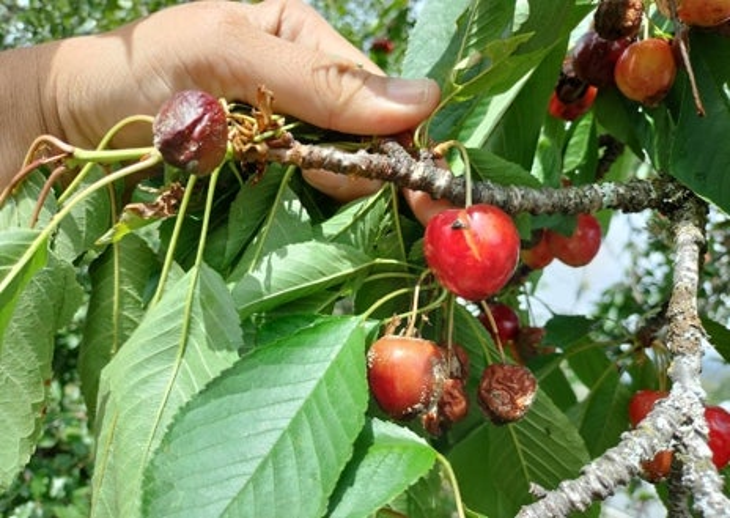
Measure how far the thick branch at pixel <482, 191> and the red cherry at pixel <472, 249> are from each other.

about 3.3 cm

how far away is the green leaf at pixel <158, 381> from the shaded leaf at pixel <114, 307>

about 4.9 cm

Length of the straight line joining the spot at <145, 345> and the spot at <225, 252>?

about 5.3 cm

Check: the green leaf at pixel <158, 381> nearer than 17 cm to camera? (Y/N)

N

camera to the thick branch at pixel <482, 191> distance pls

about 34.3 cm

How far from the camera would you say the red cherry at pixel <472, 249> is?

about 31.4 cm

